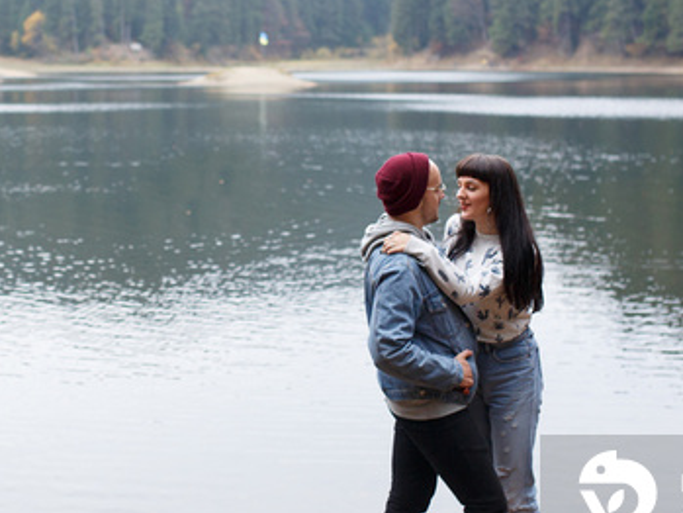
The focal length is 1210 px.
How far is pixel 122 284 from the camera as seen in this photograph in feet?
54.2

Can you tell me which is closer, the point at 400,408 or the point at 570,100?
the point at 400,408

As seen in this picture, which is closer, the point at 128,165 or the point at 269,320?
the point at 269,320

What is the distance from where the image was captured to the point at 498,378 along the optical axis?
5988mm

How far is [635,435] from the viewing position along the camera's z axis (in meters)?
10.5

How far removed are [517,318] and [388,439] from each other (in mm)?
4606

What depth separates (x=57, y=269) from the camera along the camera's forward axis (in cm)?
1753

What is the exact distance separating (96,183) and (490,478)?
2319 centimetres

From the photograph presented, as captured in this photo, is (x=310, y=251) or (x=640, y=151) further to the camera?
(x=640, y=151)

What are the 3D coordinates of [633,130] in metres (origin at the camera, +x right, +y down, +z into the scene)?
(10.21, -4.47, 43.68)

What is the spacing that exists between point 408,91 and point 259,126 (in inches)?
1338

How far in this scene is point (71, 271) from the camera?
57.1ft

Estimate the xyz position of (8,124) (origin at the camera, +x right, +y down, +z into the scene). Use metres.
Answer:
(-12.77, -5.07, 45.63)

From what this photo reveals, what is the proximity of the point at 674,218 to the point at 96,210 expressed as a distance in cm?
1104

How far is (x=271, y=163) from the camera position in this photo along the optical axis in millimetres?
32572

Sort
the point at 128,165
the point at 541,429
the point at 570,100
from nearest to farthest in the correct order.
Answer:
the point at 541,429, the point at 128,165, the point at 570,100

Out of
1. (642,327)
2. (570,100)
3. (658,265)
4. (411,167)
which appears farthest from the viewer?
(570,100)

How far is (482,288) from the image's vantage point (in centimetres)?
577

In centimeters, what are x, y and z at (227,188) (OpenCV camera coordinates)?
(-255, -152, 2720)

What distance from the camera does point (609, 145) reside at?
37.7 metres

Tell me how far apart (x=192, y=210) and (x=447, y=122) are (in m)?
25.2

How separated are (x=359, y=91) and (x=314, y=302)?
6513cm

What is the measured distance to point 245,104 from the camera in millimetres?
62742
